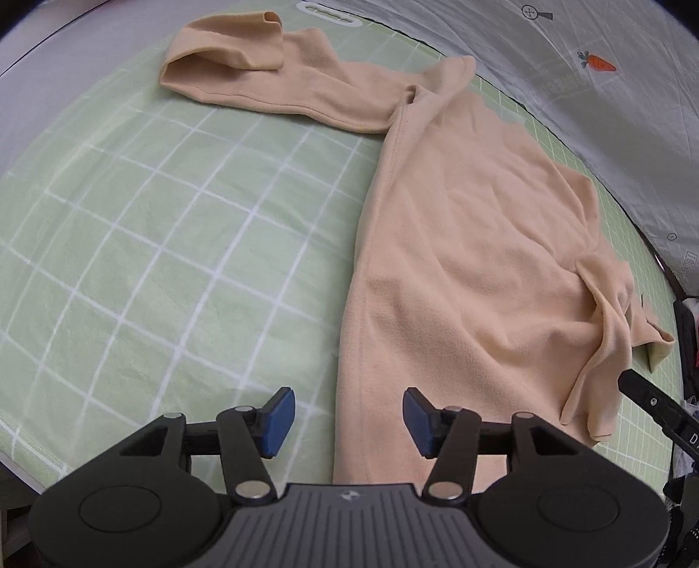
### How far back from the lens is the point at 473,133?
Depth: 31.8cm.

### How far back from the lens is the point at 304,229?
Depth: 20.9cm.

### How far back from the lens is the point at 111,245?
Depth: 16.0cm.

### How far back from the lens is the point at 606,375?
Depth: 22.0cm.

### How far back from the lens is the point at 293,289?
Depth: 19.6cm.

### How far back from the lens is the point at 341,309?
Depth: 20.4cm.

